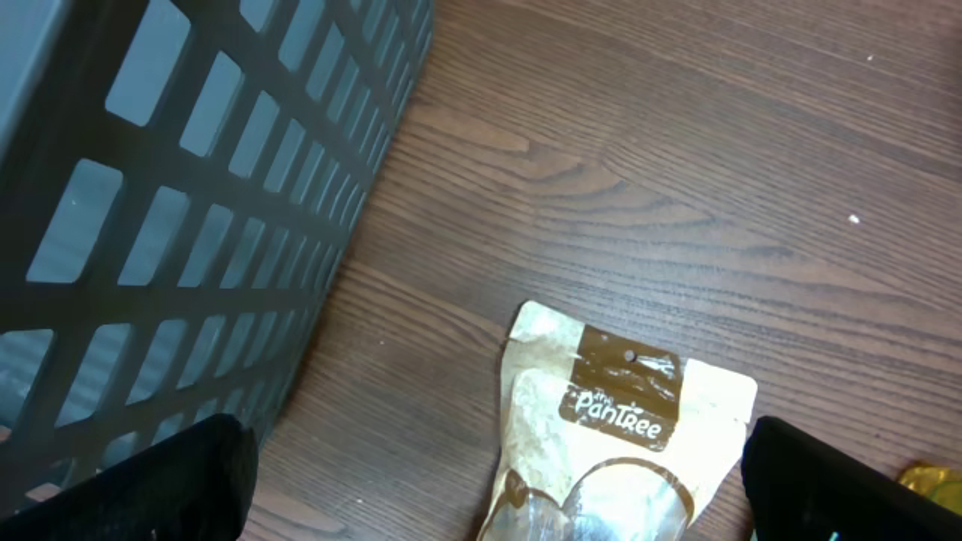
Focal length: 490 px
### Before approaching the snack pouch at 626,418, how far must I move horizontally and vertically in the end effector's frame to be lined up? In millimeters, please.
right by 88 millimeters, down by 140 millimeters

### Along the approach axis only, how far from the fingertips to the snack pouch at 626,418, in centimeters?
16 centimeters

